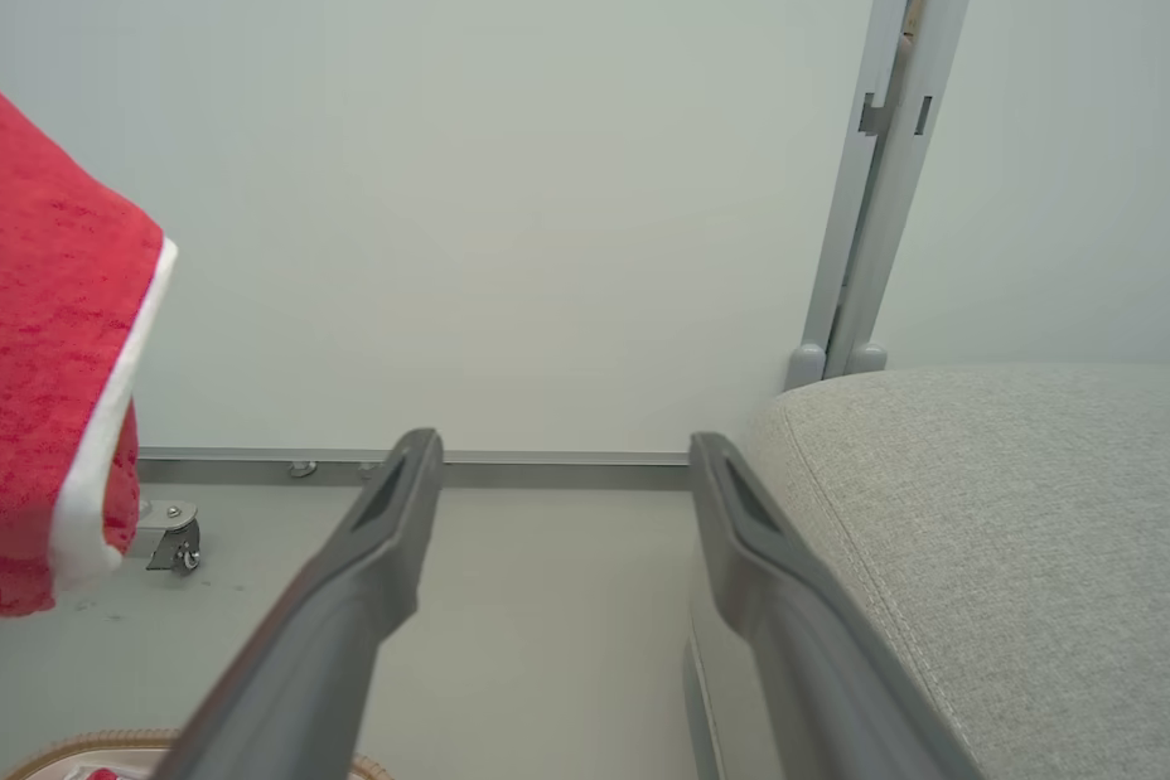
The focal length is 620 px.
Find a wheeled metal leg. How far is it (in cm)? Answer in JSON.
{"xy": [170, 533], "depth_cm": 72.0}
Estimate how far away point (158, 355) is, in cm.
75.2
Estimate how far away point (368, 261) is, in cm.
68.2
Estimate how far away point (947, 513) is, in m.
0.309
